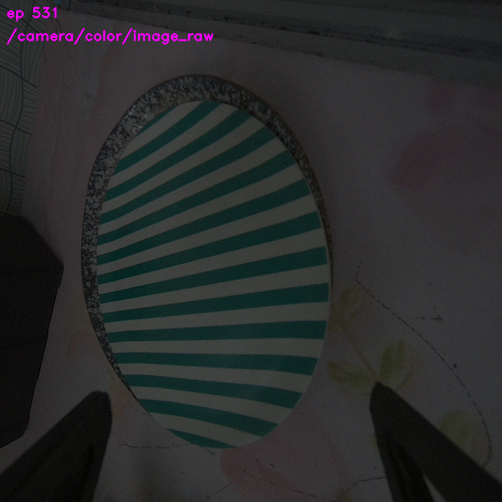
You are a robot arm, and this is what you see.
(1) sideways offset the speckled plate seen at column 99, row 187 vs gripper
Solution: left 15 centimeters
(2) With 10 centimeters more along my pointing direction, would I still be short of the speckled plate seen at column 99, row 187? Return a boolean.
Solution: true
